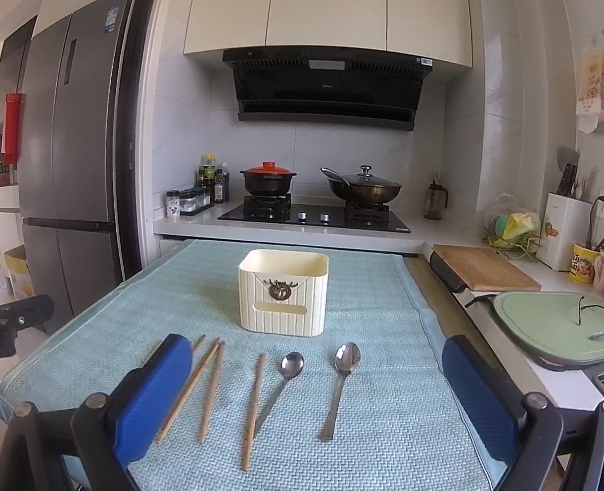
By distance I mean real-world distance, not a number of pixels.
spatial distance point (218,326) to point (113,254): 83 cm.
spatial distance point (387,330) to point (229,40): 123 cm.
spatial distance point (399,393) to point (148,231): 104 cm.
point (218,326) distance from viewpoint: 57 cm.
